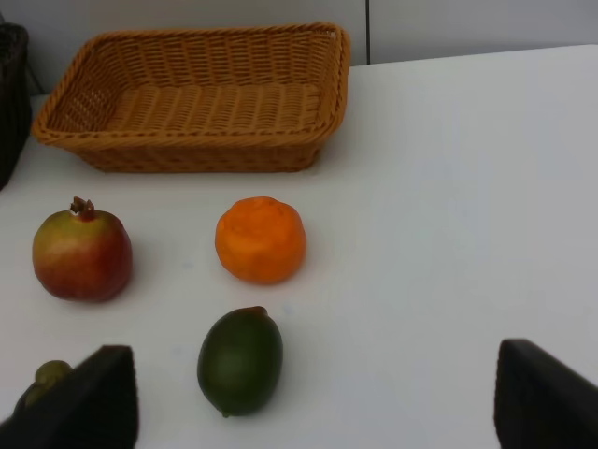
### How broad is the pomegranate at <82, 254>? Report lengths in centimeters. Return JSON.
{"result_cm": 8.0}

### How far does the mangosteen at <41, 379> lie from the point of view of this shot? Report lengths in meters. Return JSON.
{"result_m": 0.363}

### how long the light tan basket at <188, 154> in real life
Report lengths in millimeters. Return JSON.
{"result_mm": 303}

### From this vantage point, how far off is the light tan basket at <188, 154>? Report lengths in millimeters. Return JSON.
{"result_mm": 532}

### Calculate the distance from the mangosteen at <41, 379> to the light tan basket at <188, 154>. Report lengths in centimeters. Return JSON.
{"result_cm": 24.4}

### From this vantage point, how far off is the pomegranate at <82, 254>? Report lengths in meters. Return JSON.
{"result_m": 0.424}

